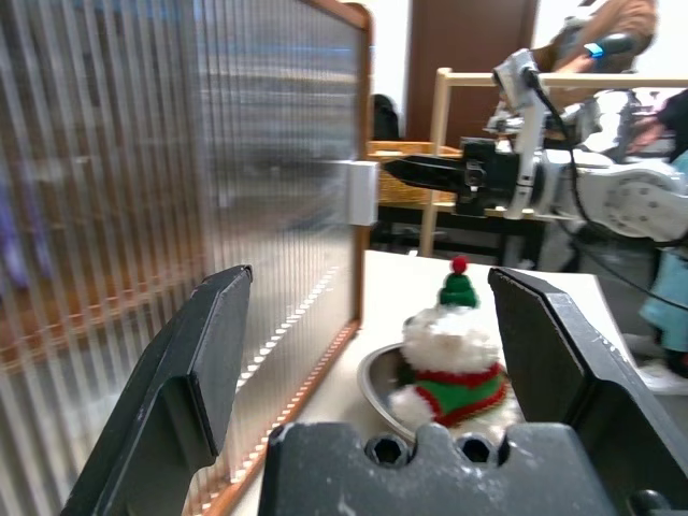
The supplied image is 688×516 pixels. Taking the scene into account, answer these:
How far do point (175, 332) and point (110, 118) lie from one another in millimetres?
120

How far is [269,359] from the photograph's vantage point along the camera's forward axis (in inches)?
11.78

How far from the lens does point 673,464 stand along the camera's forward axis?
0.06m

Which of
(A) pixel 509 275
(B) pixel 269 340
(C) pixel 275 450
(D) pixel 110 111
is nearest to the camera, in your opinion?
(C) pixel 275 450

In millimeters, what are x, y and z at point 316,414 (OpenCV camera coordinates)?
(-22, 124, 333)

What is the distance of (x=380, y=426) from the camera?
320mm

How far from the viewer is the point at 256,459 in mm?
282

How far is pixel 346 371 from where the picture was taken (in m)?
0.39

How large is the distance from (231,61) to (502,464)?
0.21m

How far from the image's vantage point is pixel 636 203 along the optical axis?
13.23 inches

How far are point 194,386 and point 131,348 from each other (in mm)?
130

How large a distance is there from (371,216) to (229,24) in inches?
8.76

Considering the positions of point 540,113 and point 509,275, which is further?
point 540,113

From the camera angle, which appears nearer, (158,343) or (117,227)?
(158,343)

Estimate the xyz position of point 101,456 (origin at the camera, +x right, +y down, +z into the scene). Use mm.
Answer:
(-34, 28, 58)

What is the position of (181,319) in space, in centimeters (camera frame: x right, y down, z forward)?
(-3.0, 1.1, 7.8)

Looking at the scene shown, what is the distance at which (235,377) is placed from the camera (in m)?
0.09

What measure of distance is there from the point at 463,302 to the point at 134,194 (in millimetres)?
241

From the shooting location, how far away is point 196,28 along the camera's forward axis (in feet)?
0.61

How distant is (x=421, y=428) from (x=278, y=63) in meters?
0.24

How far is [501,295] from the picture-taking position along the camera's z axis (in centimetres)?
10.4

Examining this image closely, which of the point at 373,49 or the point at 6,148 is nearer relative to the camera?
the point at 6,148

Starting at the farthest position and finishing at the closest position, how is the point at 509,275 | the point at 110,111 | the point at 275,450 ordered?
the point at 110,111 > the point at 509,275 > the point at 275,450
